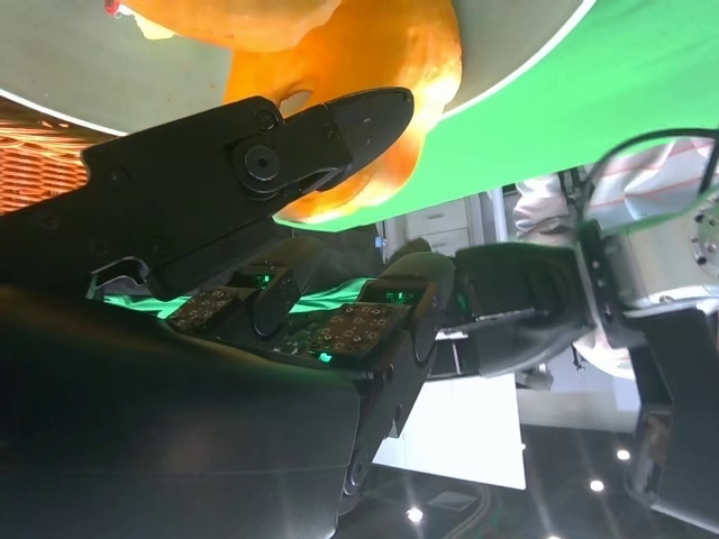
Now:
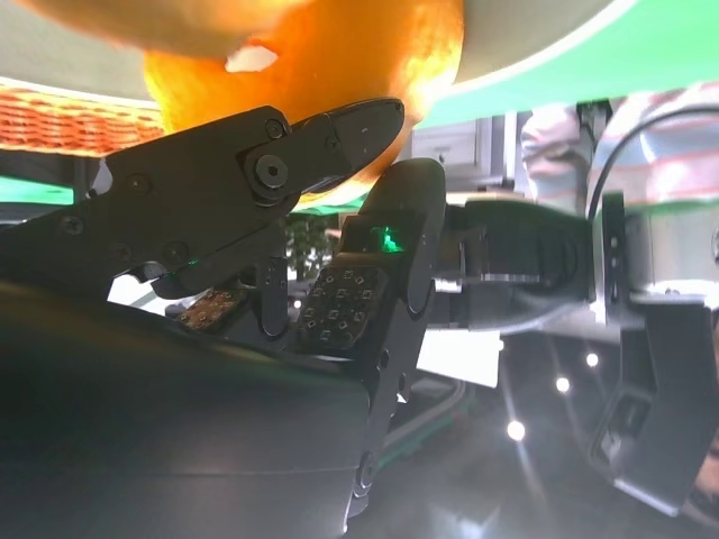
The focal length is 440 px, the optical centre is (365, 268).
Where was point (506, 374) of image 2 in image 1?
[533, 478]
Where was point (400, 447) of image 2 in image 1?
out of view
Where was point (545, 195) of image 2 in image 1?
hidden
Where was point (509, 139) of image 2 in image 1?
[502, 230]
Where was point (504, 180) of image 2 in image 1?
hidden
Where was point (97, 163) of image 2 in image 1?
hidden
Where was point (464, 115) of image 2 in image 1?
[458, 194]
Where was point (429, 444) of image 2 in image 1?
out of view
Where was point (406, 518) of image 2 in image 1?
out of view
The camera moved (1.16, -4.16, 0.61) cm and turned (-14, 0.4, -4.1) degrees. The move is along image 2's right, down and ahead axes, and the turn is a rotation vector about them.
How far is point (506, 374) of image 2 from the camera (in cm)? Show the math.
Match in image 1: (533, 478)
Lens distortion: small
Corrected for the turn = (533, 478) rotated by (14, -0.4, 4.1) degrees = (505, 367)
Parallax in y = 367 - 374 = -7 px, too small to triangulate
Depth: about 472.3 cm
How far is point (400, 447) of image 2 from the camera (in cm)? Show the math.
Match in image 1: out of view, so can't triangulate
Depth: about 370.7 cm
